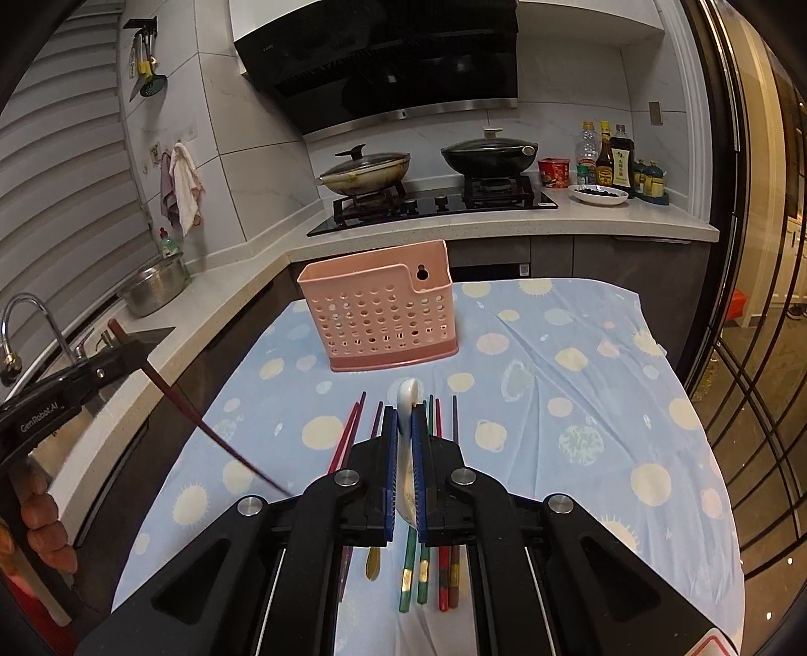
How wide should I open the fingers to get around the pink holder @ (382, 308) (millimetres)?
178

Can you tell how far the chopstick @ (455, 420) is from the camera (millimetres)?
335

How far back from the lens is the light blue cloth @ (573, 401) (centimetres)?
31.8

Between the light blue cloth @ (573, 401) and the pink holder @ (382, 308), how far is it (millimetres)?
253

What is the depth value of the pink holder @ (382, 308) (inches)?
14.9

